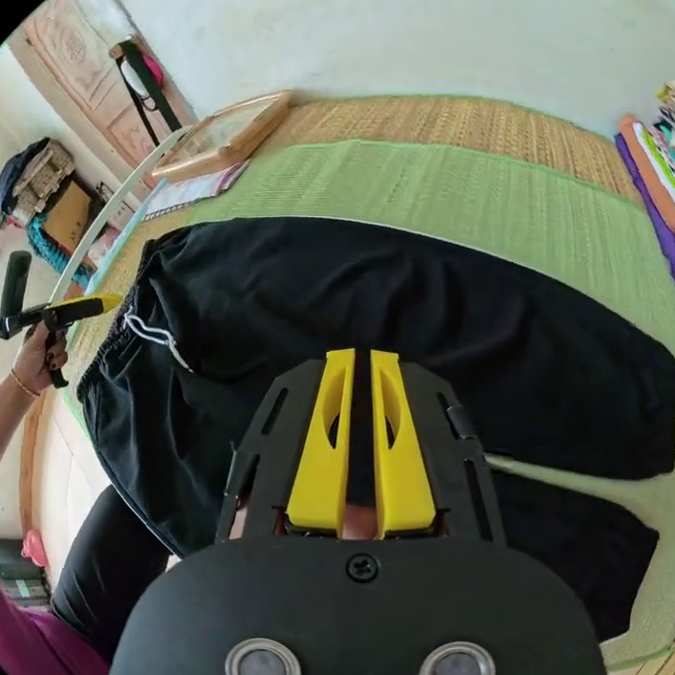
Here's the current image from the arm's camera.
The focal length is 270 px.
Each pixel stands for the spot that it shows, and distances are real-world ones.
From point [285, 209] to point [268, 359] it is 33 cm.
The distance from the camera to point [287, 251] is 48 cm.
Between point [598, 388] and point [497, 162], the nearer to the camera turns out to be point [598, 388].
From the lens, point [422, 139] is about 52 cm away.
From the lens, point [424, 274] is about 38 cm away.
